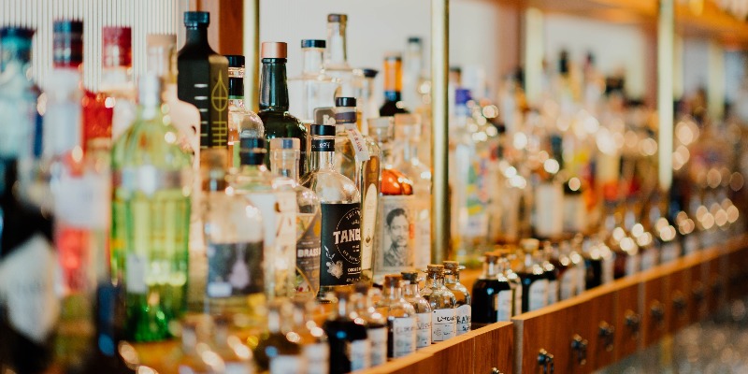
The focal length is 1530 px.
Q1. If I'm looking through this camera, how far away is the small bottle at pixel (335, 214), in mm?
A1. I'd estimate 1972 millimetres.

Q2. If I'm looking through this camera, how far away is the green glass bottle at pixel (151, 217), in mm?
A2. I'd estimate 1670 millimetres.

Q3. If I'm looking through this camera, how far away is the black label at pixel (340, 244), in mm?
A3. I'd estimate 1985 millimetres.

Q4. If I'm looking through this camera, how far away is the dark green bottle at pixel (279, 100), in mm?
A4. I'd estimate 2042 millimetres.

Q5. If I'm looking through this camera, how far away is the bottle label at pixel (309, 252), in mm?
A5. I'd estimate 1890 millimetres.

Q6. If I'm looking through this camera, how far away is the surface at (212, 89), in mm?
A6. I'd estimate 1830 millimetres.

